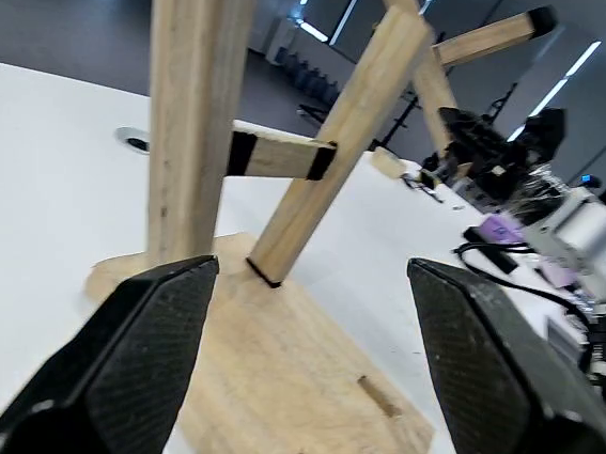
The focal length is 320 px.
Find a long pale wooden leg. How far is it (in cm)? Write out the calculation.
Position in the image: (398, 46)
Endpoints: (261, 273), (418, 17)
Size in pixels = √((418 - 261)² + (273 - 17)²) = 300 px
Real size ≈ 22.1 cm
Distance = focal length × real size / size in pixels = 320 × 22.1 / 300 = 23.6 cm
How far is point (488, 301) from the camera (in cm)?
6.5
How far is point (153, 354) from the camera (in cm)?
6.5
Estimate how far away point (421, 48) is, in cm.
21.7
